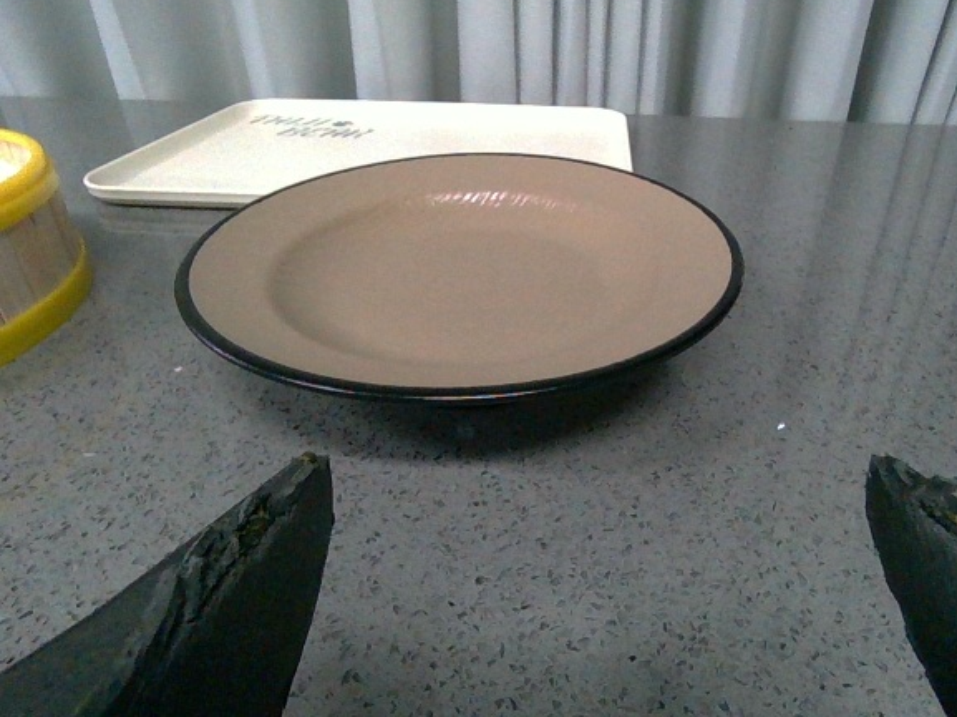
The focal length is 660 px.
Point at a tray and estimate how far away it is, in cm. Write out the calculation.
Position in the image: (357, 145)
Endpoints: (95, 167), (625, 118)
Size in pixels = √((625 - 95)² + (167 - 118)²) = 532 px
True size ≈ 43.2 cm
Depth = focal length × true size / size in pixels = 660 × 43.2 / 532 = 53.6 cm
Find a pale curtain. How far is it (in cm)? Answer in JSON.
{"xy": [546, 2], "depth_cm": 63.9}
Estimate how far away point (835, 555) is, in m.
0.198
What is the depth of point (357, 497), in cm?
21.6
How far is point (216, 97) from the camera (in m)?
0.750
